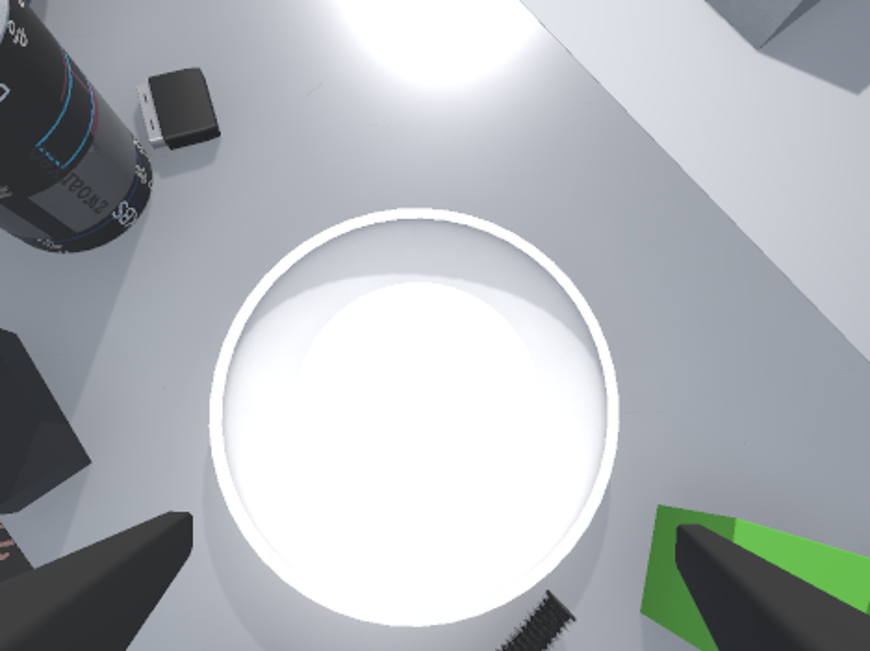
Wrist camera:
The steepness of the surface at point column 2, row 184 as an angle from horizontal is 90 degrees.
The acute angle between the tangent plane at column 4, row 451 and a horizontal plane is 0 degrees.
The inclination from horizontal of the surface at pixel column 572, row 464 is 28 degrees.
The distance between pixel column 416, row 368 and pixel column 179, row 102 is 17 cm.
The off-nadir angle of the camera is 12 degrees.
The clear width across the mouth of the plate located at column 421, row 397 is 16 cm.
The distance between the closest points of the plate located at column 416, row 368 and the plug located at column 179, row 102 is 8 cm.
